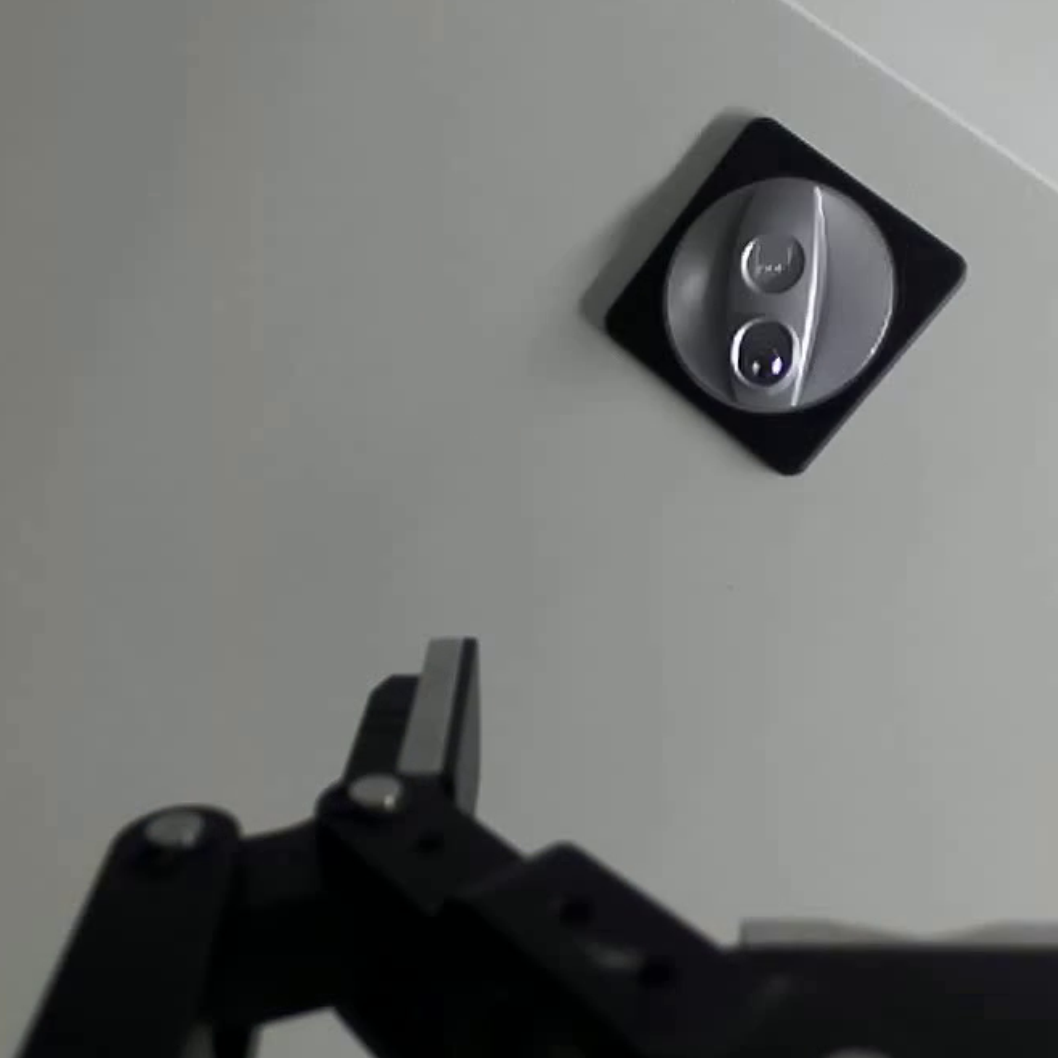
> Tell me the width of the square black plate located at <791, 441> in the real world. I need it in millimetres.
101
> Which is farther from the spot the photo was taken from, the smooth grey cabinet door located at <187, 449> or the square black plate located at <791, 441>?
smooth grey cabinet door
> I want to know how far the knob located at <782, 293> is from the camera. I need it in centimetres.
37.3
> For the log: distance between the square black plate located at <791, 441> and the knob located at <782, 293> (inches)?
2.0
